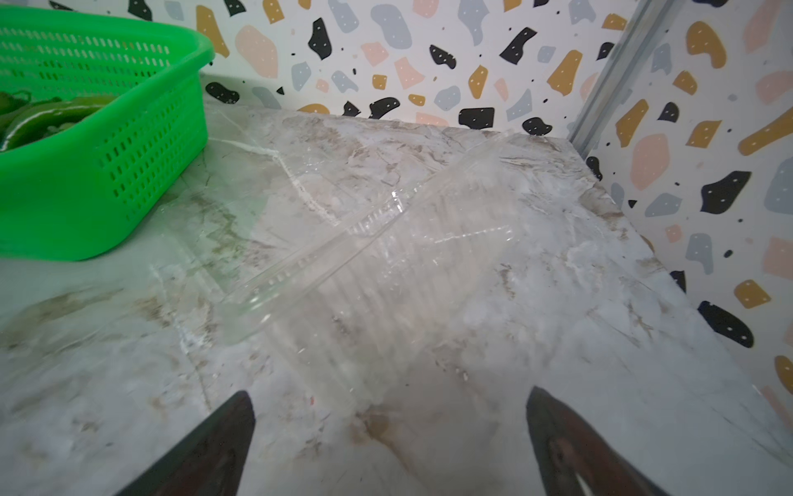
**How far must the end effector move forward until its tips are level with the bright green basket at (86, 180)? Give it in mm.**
about 117 millimeters

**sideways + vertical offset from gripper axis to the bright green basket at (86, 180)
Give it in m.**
left by 0.202 meters, then up by 0.043 meters

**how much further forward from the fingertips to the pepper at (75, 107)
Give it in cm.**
about 21.7 centimeters

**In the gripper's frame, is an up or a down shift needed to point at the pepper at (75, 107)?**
up

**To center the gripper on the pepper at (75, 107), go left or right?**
left

